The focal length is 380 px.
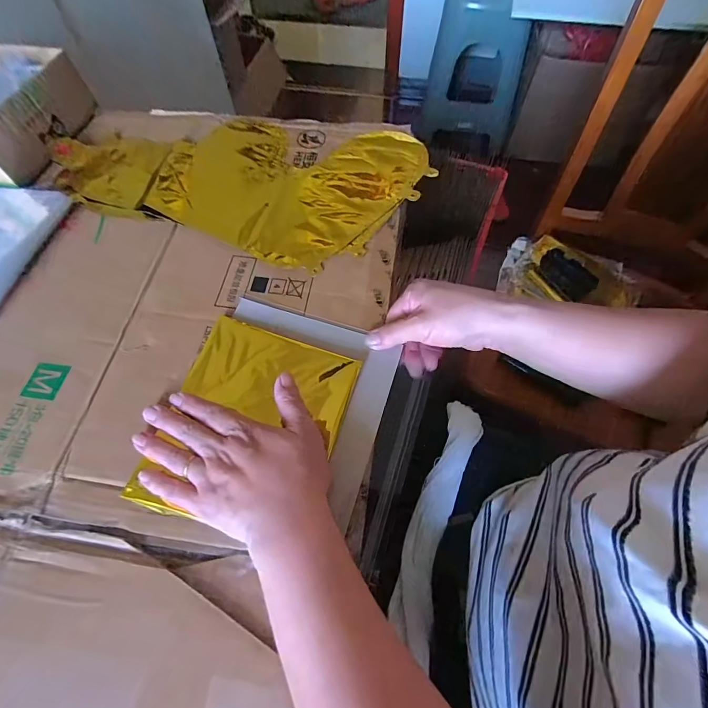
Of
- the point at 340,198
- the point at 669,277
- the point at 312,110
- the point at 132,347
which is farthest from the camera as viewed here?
the point at 312,110

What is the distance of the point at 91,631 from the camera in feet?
0.819

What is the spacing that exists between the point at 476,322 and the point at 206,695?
1.024 ft

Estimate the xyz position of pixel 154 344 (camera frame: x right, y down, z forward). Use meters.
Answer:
(-0.186, -0.009, 0.350)

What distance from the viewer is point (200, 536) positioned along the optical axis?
10.88 inches

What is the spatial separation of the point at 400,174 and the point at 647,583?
1.404 ft

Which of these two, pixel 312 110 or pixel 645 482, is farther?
pixel 312 110

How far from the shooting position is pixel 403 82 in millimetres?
1761

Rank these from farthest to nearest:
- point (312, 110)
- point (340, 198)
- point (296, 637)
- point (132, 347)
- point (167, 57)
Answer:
1. point (312, 110)
2. point (167, 57)
3. point (340, 198)
4. point (132, 347)
5. point (296, 637)

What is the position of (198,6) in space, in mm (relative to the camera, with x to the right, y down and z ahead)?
(-440, -981, 1058)

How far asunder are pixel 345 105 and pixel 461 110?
61.6cm

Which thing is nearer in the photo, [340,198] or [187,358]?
[187,358]

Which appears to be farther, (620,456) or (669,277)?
(669,277)

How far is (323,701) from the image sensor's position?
179mm

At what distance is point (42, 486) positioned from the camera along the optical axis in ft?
0.967

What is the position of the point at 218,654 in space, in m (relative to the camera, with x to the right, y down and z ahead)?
(-0.086, 0.191, 0.238)

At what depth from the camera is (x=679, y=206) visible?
72.1 centimetres

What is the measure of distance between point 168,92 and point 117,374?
1335 mm

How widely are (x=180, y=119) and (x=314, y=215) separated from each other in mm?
274

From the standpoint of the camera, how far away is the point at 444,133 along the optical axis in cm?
163.3

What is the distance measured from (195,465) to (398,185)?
0.363 m

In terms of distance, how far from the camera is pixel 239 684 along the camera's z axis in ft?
0.766

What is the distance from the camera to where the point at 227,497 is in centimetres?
25.6
